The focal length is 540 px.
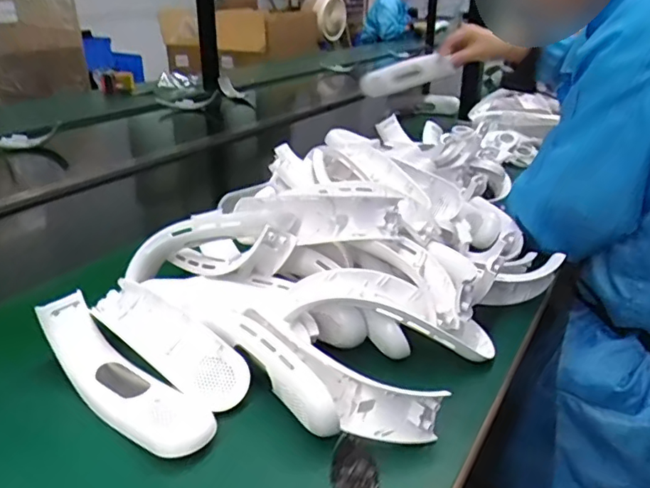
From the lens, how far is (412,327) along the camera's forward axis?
48.3 centimetres

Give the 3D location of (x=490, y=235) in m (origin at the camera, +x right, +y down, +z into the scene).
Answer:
(0.215, -0.011, 0.707)

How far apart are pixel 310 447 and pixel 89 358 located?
0.701 feet

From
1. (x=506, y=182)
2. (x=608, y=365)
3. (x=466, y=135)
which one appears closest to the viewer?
(x=608, y=365)

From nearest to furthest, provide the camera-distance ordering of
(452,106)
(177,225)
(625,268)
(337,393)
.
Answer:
(337,393)
(177,225)
(625,268)
(452,106)

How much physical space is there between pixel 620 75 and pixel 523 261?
21.7cm

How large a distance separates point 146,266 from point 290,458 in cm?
28.1

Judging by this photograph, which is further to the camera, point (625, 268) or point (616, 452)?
point (616, 452)

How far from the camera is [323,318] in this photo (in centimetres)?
50.9

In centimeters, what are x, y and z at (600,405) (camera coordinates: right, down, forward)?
(36.5, 21.4, 72.1)

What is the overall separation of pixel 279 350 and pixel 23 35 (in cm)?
197.2

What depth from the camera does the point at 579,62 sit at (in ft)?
1.971

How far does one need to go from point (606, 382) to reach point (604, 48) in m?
0.413

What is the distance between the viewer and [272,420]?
43.2cm

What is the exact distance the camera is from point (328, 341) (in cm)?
52.0

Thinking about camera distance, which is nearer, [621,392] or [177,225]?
[177,225]

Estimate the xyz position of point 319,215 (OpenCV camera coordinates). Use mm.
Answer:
(-5, -29, 545)

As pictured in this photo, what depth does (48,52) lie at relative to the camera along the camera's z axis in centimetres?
198.9

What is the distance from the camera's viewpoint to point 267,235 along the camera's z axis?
526 millimetres

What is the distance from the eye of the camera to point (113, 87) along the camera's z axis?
179.3 cm

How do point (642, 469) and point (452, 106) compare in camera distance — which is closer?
point (642, 469)

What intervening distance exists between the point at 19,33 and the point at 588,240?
2006mm

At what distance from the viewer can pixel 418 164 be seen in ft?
2.151
